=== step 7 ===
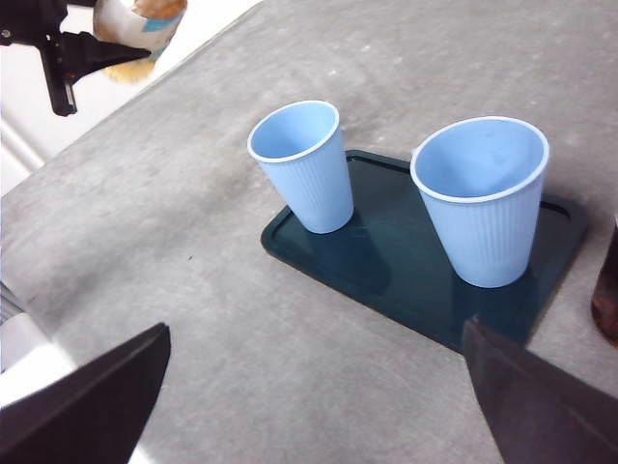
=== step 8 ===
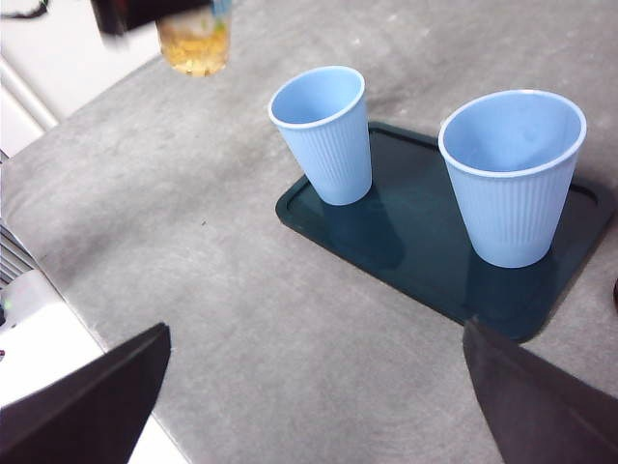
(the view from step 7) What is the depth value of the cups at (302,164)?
about 35.7 cm

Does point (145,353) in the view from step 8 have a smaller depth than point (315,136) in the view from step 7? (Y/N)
Y

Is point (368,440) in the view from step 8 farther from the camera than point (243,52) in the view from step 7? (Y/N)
N

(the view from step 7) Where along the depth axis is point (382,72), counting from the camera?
about 61.1 cm

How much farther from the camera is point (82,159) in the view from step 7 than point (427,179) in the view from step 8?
32.9 cm

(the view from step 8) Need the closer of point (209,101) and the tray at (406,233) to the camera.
the tray at (406,233)

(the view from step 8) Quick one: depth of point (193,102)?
about 66.8 cm

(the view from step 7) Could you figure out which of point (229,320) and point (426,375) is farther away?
point (229,320)

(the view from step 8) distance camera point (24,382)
about 40.3 cm

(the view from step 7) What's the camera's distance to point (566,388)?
about 8.4 cm

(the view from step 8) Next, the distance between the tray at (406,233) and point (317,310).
about 10.3 cm

